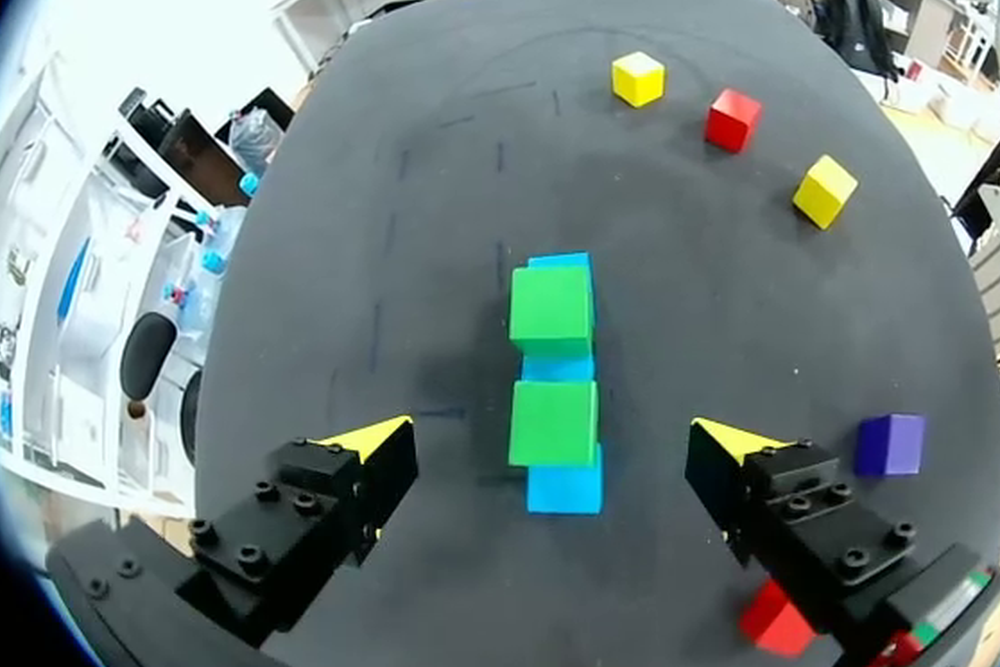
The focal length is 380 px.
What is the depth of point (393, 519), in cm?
16.7
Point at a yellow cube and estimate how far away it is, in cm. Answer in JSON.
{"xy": [828, 187], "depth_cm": 17.8}
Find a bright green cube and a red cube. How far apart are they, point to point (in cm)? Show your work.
Bright green cube: at (554, 413), depth ~ 12.6 cm
Red cube: at (733, 115), depth ~ 21.4 cm
Offset in the image plane ~ 20.0 cm
Depth offset = 21.4 - 12.6 = 8.8 cm
Total distance = sqrt(offset in the image plane**2 + depth offset**2) = sqrt(20.0**2 + 8.8**2) = 21.9 cm
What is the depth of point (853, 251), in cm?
18.9
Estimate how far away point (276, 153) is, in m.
0.350
